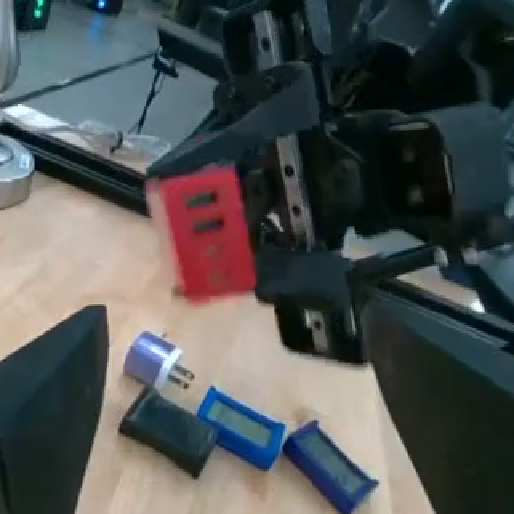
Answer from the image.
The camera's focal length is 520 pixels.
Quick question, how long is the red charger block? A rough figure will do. 2 inches
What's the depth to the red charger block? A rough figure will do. 7 inches
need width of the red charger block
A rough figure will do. 1 inch
